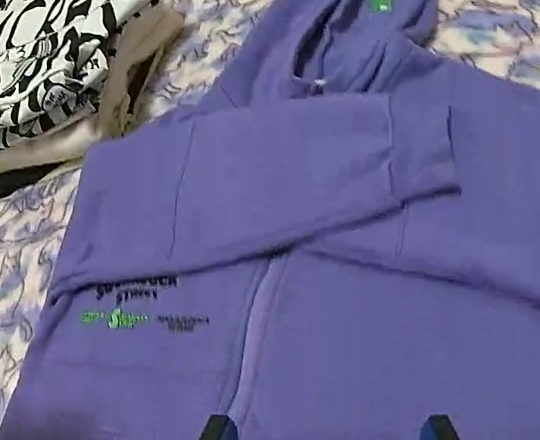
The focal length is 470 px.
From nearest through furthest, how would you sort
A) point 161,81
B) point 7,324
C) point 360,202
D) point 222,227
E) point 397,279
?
point 397,279, point 360,202, point 222,227, point 7,324, point 161,81

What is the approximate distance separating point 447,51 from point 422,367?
0.317 meters

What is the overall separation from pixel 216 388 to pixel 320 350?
77 mm

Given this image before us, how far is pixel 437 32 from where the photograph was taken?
438mm

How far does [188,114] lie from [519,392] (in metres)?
0.406

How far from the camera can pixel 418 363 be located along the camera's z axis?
259 millimetres

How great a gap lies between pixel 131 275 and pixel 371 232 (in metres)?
0.208

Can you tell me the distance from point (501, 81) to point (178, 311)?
0.337m

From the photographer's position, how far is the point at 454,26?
434 millimetres

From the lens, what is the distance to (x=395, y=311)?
0.287m

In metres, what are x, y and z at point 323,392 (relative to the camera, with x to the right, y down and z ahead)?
(0.032, 0.106, 0.271)

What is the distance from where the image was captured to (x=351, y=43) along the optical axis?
43.9cm

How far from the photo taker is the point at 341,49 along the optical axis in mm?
445

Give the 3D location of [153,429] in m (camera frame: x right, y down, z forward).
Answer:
(-0.086, 0.143, 0.297)

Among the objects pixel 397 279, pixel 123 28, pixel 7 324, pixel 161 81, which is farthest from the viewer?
pixel 161 81

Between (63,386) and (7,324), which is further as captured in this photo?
(7,324)

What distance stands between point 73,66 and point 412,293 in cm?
40.4

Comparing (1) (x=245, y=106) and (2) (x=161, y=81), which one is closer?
(1) (x=245, y=106)

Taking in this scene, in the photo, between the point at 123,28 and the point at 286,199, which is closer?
the point at 286,199

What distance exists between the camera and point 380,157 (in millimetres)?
354

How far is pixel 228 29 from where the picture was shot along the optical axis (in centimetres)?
57.9

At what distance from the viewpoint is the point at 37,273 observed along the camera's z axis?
0.477m

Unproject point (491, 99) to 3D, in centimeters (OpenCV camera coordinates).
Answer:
(18.3, -10.9, 35.5)
